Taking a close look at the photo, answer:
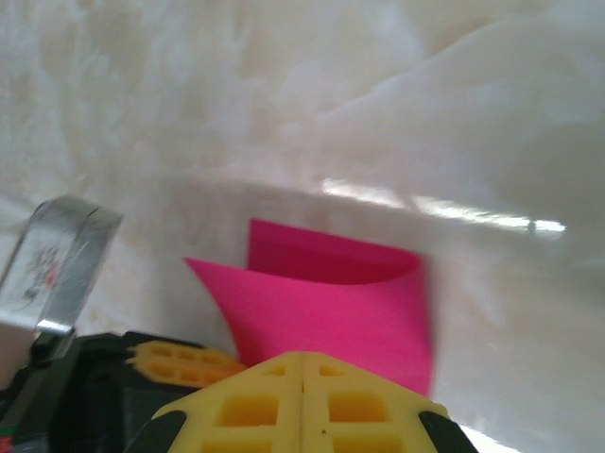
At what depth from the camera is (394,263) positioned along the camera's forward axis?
136mm

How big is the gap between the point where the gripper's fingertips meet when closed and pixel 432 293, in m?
0.059

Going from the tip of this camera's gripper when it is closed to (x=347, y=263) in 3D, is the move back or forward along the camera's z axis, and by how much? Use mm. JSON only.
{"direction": "forward", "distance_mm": 55}

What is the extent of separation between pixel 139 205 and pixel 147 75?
0.078 meters

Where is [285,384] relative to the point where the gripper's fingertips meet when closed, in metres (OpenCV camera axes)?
(-0.004, -0.005, -0.020)

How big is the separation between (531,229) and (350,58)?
88mm

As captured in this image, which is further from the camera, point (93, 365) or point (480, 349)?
point (93, 365)

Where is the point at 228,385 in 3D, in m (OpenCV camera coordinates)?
(-0.015, 0.031, 0.073)

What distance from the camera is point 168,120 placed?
207mm

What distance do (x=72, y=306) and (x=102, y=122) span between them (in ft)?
0.575

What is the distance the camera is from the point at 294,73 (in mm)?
155

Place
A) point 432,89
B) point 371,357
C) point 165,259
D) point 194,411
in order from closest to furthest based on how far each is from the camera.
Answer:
point 194,411, point 432,89, point 371,357, point 165,259

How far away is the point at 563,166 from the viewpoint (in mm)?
105

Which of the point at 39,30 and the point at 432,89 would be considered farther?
the point at 39,30

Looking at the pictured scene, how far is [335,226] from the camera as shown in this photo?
0.492 ft

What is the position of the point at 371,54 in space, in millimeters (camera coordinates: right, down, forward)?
(25, -65, 135)

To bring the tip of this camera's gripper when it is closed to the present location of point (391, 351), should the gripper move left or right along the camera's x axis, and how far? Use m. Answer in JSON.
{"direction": "right", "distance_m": 0.033}

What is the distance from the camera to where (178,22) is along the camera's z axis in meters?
0.196

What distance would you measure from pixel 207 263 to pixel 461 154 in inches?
4.86

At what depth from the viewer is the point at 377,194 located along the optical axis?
0.138 meters

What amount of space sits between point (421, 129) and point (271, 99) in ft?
0.227

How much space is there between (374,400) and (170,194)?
0.577 feet

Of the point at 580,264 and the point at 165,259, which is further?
the point at 165,259

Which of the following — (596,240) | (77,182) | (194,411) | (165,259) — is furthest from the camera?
(77,182)

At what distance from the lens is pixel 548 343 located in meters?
0.110

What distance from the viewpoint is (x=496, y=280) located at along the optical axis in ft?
0.385

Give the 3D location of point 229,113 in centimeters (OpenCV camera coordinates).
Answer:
(-3.6, -5.7, 17.9)
